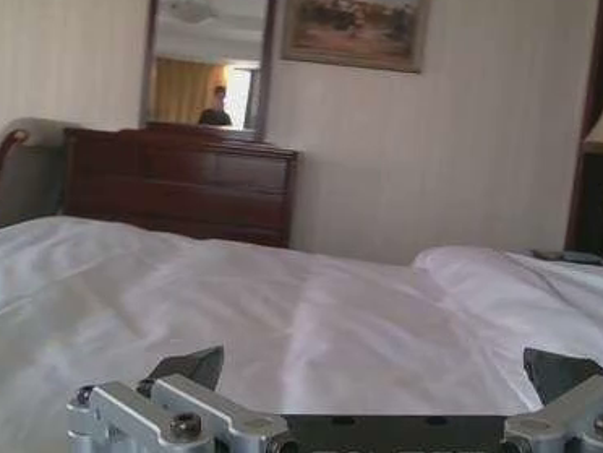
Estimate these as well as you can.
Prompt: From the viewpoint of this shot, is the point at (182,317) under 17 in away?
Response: no

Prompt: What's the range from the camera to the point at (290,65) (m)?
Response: 3.601

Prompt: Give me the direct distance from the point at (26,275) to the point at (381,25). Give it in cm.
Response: 290.7

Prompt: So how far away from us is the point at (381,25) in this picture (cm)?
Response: 354.1

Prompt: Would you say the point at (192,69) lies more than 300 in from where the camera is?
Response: no

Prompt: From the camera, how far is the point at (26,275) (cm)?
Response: 105.9

